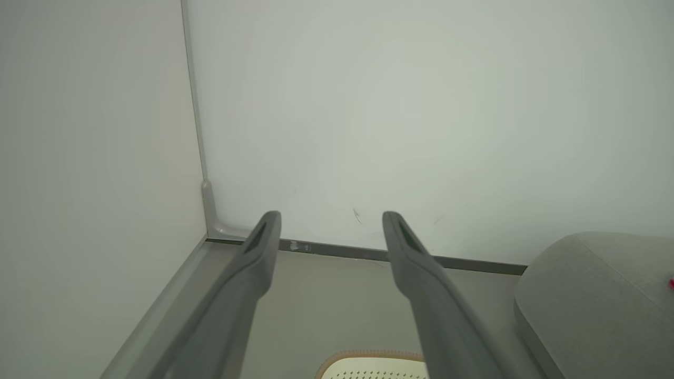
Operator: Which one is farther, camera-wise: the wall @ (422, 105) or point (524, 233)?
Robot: point (524, 233)
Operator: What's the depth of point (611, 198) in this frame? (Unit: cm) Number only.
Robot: 80.0
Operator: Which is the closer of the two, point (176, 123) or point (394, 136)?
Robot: point (176, 123)
